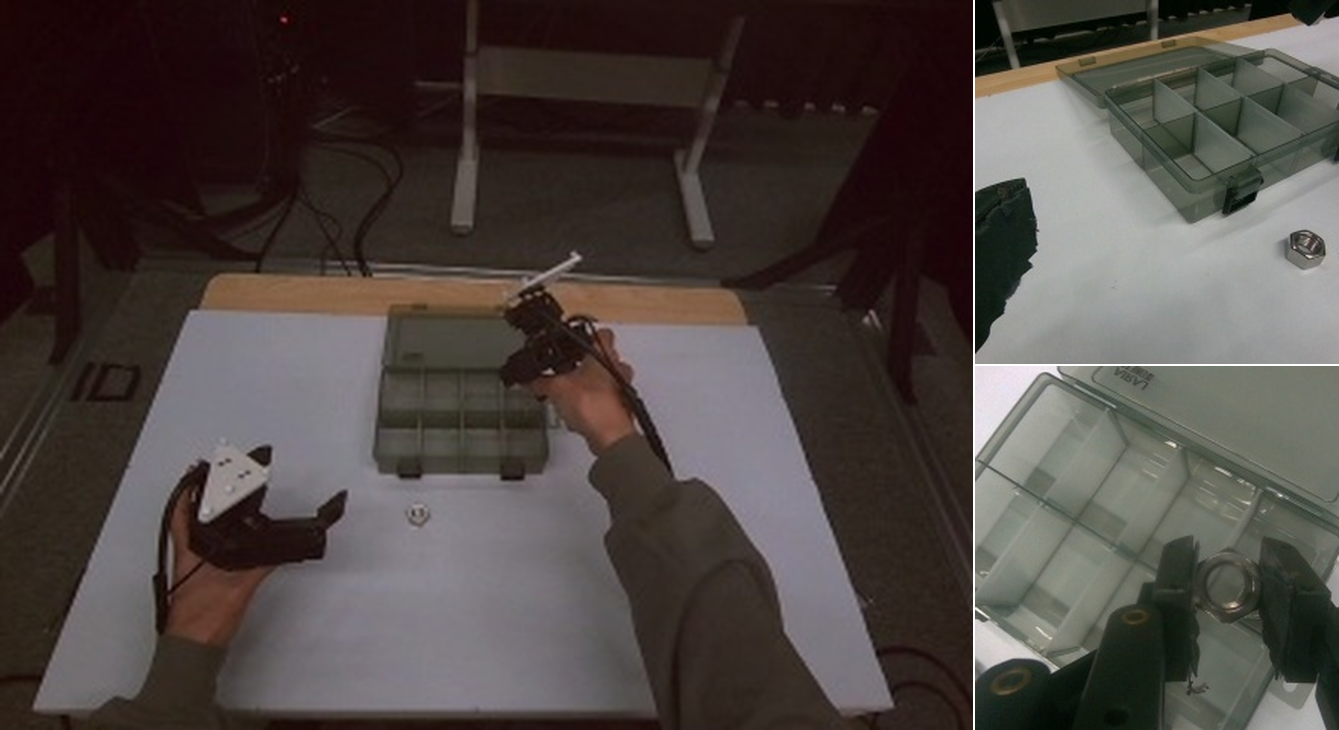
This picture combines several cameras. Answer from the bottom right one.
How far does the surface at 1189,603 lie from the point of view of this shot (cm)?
7.4 cm.
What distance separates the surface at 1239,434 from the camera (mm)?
210 mm.
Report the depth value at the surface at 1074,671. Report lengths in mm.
65 mm.
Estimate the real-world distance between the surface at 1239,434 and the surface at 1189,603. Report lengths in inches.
6.6 in.
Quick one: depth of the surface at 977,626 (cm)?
22.0 cm.
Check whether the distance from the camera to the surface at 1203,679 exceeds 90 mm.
Yes.
